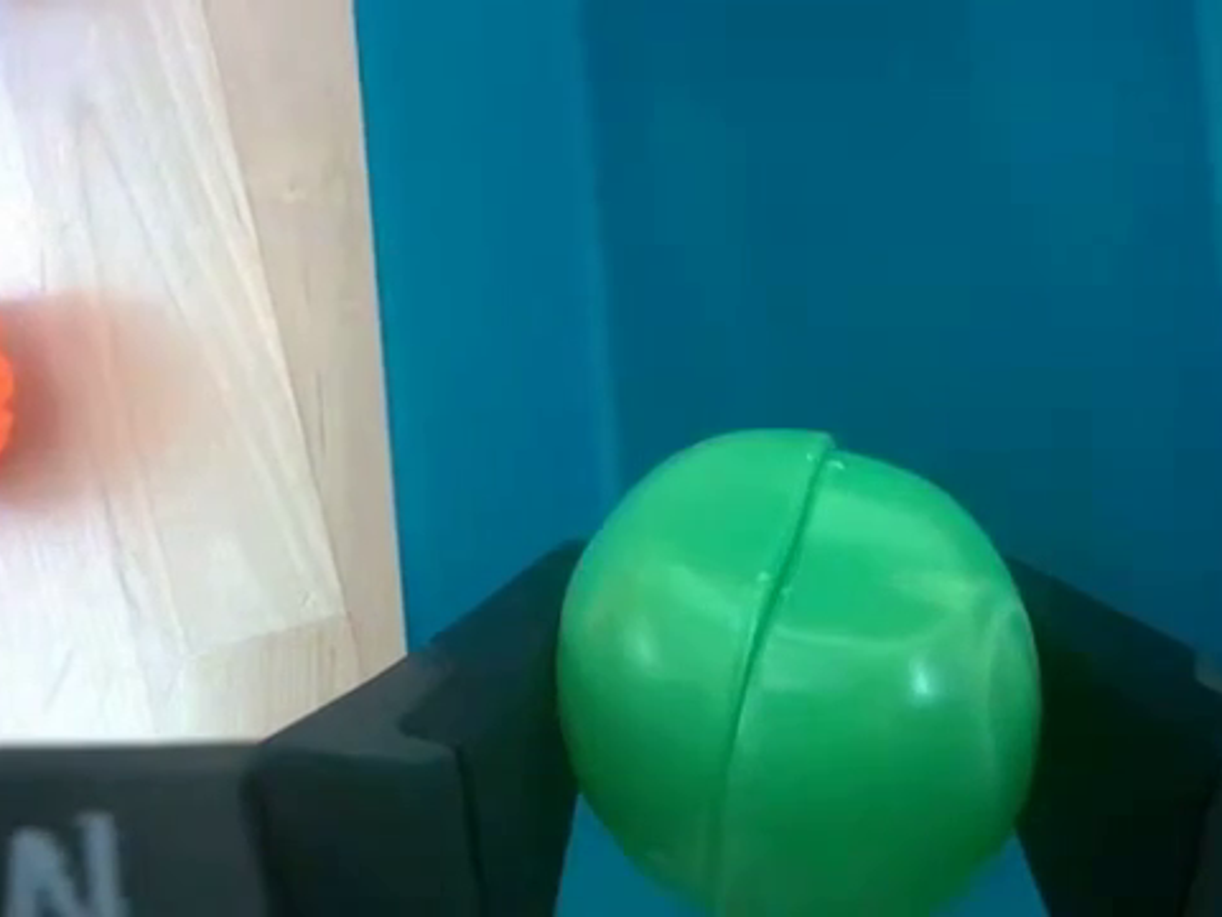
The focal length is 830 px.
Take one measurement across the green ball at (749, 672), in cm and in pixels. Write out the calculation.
Real span ≈ 4.5 cm
Opposite edges: (558, 672), (1037, 672)
Apparent span = 1037 - 558 = 479 px
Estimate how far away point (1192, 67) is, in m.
0.142
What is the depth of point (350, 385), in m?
0.164
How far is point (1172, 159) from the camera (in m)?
0.142
